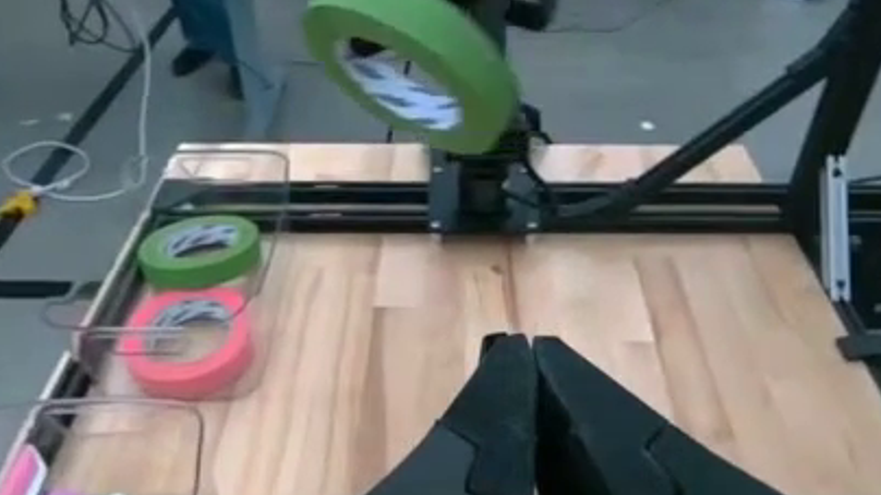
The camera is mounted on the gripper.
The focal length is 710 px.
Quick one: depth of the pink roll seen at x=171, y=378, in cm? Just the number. 61.6
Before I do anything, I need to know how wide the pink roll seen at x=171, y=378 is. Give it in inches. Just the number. 4.9
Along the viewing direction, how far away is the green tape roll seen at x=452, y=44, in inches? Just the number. 12.9
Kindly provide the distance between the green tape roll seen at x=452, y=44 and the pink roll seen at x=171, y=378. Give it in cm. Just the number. 43.7
